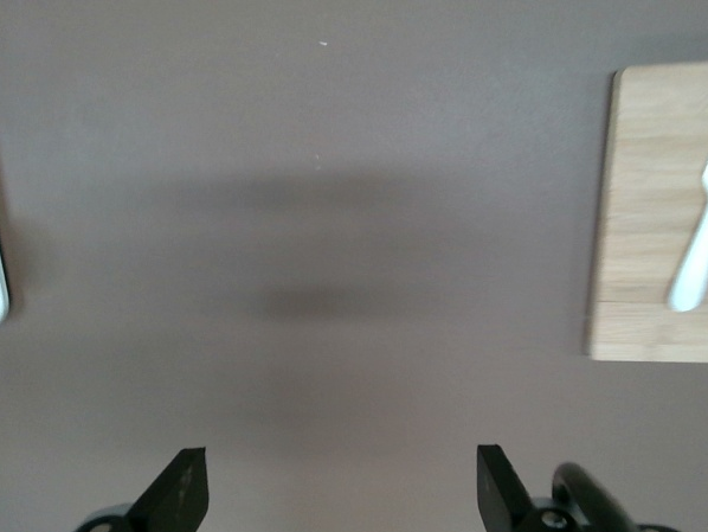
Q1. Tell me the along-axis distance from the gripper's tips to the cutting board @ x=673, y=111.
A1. 0.196 m in the pointing direction.

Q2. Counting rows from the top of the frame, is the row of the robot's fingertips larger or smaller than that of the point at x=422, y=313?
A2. The row number is larger for the robot's fingertips.

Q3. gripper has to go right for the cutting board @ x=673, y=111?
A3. Yes.

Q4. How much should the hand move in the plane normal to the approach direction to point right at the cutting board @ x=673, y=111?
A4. Move 0.239 m to the right and 0.169 m up.

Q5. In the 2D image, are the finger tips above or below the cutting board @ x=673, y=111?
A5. The finger tips appear below the cutting board @ x=673, y=111 in the 2D image.

